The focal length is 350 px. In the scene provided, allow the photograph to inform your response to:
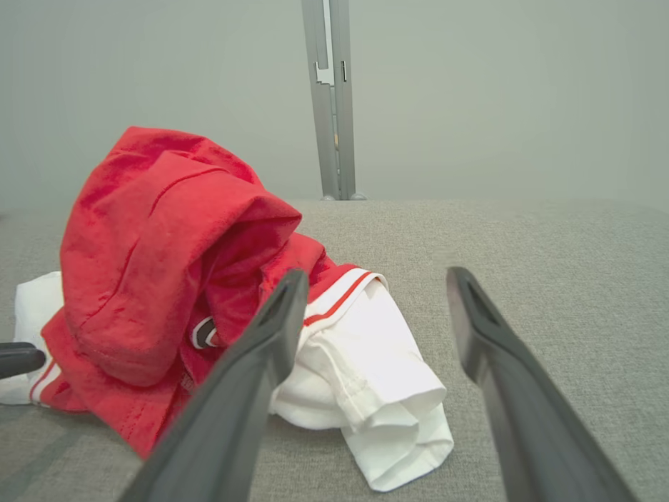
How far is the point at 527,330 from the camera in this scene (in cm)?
24.0

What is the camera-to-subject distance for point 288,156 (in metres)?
0.747

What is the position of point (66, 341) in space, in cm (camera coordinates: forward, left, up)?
(19.8, 14.4, -4.9)

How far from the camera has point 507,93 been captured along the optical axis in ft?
2.101

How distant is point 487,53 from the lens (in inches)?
24.10

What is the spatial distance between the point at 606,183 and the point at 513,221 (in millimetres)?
514

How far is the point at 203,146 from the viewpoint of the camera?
22.9cm

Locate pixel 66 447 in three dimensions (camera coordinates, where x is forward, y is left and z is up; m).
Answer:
(0.201, 0.148, -0.109)

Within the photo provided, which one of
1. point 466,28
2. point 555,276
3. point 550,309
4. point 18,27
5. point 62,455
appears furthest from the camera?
point 18,27

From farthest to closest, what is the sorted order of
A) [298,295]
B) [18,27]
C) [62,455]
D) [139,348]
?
[18,27], [62,455], [139,348], [298,295]

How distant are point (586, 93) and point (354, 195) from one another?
49.3 centimetres

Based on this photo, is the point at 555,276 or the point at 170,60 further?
the point at 170,60

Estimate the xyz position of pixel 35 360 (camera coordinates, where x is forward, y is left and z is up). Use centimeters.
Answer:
(18.4, 15.0, -5.5)

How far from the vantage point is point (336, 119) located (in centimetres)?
70.5

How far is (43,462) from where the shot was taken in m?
0.195

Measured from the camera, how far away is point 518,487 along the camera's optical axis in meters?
0.058

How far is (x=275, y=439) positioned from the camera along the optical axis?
19.3cm

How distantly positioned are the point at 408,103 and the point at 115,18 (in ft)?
1.796

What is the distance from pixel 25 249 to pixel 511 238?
20.26 inches

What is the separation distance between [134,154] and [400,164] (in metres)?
0.595

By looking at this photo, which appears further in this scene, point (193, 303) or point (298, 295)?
point (193, 303)

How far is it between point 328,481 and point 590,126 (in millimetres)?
783

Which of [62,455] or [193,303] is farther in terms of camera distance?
[62,455]
